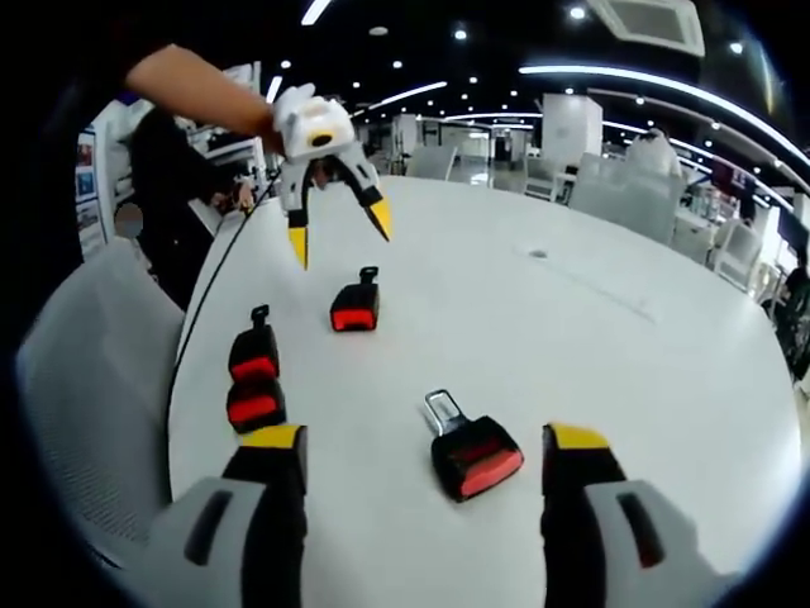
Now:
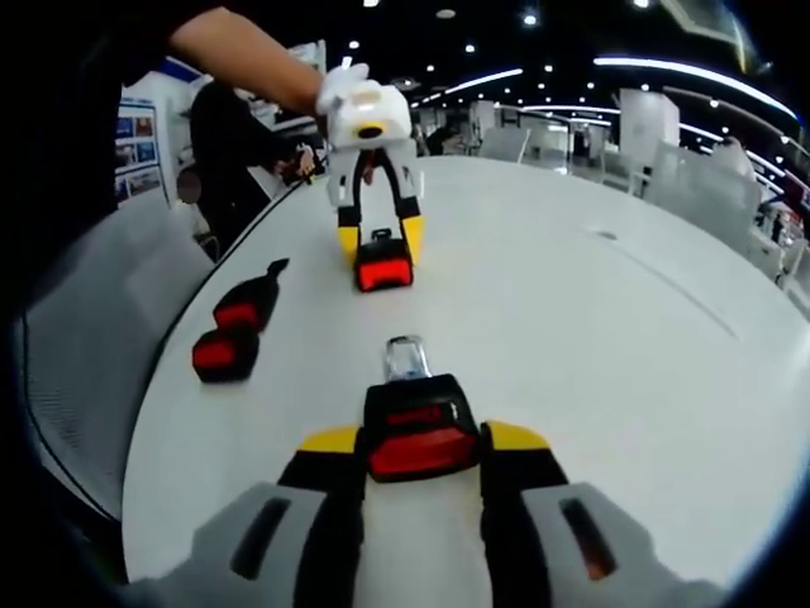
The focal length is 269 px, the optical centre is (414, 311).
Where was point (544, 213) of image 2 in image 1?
[481, 237]
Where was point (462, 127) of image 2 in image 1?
[384, 142]
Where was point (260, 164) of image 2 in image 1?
[198, 196]
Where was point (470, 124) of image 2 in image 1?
[392, 139]
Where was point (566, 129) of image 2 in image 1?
[487, 136]
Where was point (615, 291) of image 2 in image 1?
[551, 304]
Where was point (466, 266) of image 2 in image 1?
[430, 299]
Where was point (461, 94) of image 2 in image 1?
[384, 109]
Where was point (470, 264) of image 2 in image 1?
[433, 297]
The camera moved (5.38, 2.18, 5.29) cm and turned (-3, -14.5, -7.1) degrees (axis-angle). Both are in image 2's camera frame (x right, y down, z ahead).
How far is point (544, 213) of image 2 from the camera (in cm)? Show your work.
In image 1: (481, 237)
Lens distortion: too large to triangulate
Depth ≈ 41.5 cm
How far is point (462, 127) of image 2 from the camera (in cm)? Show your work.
In image 1: (384, 142)
Lens distortion: too large to triangulate
Depth ≈ 503.8 cm
